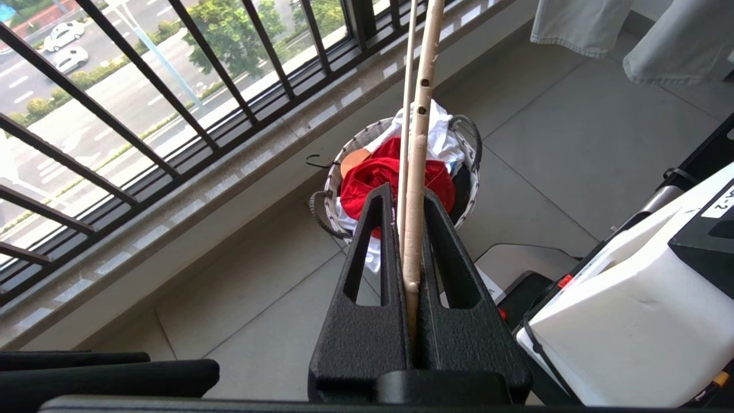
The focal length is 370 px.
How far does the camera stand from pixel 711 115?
4.146 ft

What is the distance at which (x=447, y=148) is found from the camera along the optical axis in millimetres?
923

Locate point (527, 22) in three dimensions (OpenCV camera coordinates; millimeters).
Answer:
(603, -715, 1429)

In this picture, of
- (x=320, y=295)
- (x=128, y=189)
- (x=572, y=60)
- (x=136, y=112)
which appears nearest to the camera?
(x=136, y=112)

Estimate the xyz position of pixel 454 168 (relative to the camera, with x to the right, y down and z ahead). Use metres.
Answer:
(0.207, -0.101, 0.915)

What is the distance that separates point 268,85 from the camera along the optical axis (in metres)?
1.066

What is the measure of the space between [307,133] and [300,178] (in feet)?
0.650

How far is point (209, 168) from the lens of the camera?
109.3 centimetres

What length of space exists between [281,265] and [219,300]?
0.230 meters

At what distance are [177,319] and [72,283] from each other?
12.43 inches

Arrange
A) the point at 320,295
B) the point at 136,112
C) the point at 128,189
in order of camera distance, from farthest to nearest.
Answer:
the point at 320,295
the point at 128,189
the point at 136,112

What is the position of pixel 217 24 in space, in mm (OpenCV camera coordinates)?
(-344, -417, 845)

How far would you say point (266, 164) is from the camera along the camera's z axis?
3.555 ft

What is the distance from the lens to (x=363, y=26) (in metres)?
1.096

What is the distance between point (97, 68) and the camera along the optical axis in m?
0.759

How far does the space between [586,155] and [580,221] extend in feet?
0.802

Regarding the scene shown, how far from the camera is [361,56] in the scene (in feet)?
3.713

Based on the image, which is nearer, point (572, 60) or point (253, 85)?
point (253, 85)

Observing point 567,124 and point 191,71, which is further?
point 567,124

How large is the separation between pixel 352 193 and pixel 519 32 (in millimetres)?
1052

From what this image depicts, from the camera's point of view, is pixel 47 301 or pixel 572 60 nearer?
pixel 47 301

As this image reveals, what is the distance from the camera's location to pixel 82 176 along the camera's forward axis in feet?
2.839

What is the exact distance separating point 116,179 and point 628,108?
1629mm
